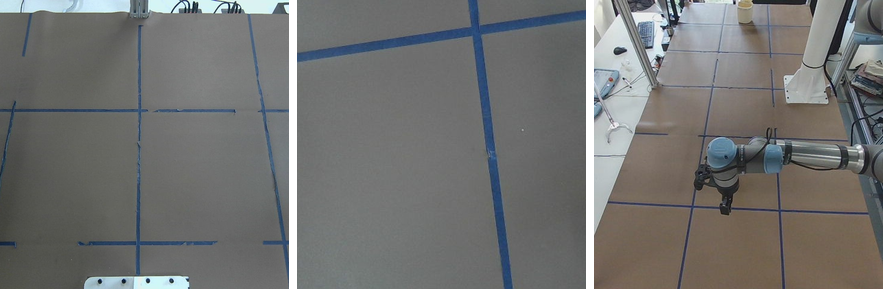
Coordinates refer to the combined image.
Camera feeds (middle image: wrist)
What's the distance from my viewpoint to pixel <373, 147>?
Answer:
About 35.8 cm
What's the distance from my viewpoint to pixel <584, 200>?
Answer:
About 35.1 cm
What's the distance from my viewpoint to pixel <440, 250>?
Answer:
About 36.1 cm
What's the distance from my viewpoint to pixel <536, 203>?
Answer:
About 35.3 cm
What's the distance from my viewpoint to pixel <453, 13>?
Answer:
About 34.6 cm
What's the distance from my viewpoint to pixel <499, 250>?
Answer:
About 35.8 cm
